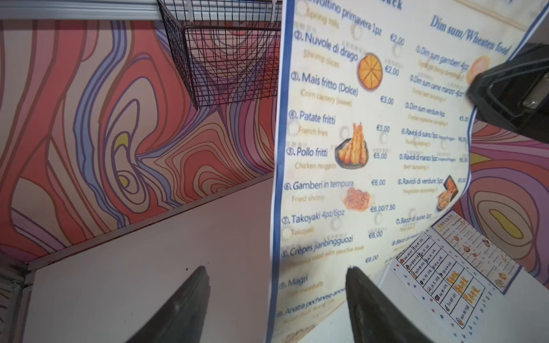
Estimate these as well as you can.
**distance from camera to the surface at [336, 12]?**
102 mm

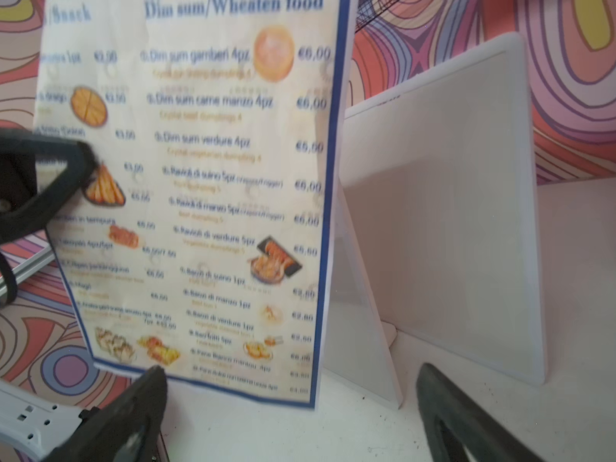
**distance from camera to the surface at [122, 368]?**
218 mm

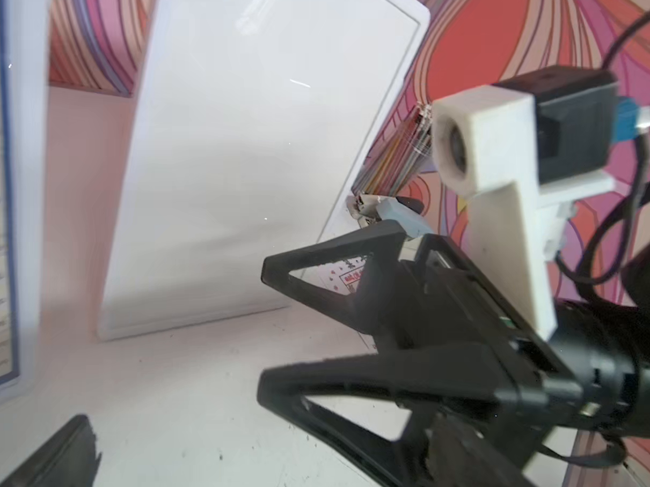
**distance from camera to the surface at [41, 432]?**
215 mm

